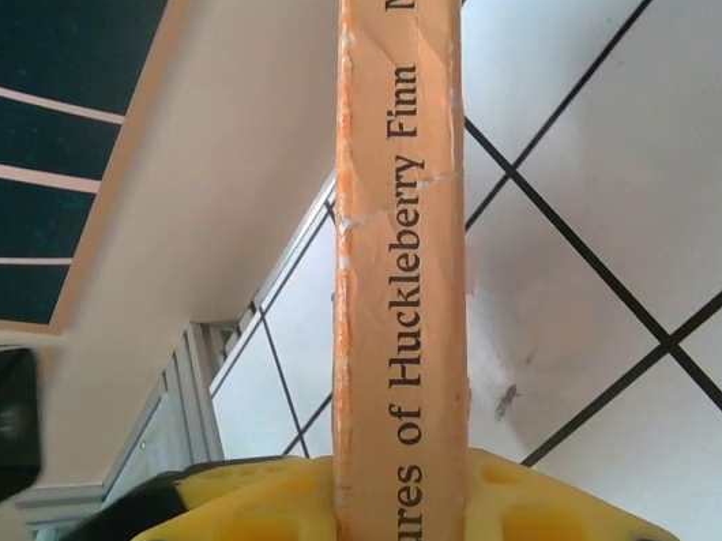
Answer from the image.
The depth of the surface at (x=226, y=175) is 39.8 cm.
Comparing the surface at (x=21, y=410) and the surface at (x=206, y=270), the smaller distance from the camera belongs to the surface at (x=21, y=410).
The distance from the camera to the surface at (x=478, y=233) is 24.3 cm.
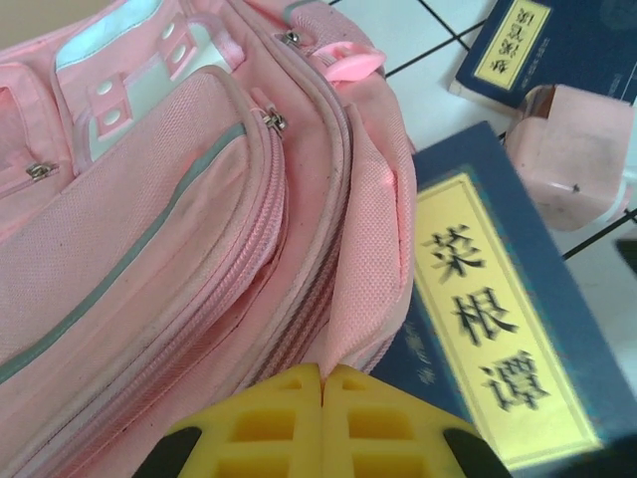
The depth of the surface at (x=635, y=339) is 25.1 cm.
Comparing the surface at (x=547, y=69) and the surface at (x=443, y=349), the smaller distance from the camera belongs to the surface at (x=443, y=349).
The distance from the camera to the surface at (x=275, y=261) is 12.8 cm.
